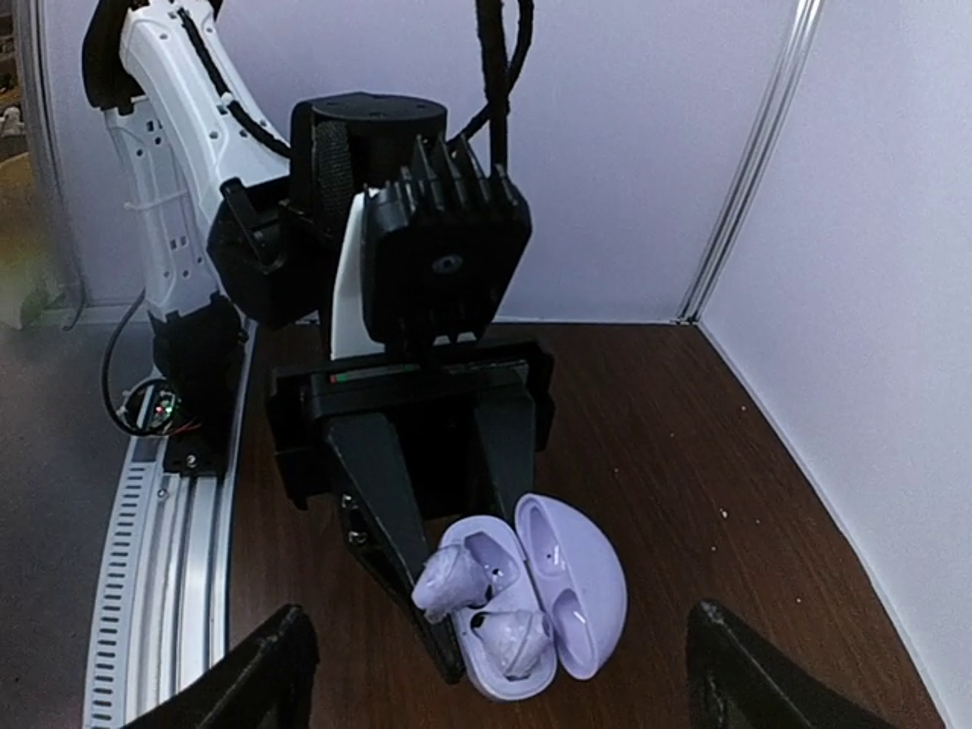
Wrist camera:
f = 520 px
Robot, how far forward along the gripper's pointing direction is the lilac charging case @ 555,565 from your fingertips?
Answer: approximately 23 mm
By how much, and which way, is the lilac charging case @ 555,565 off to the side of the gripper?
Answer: right by 13 mm
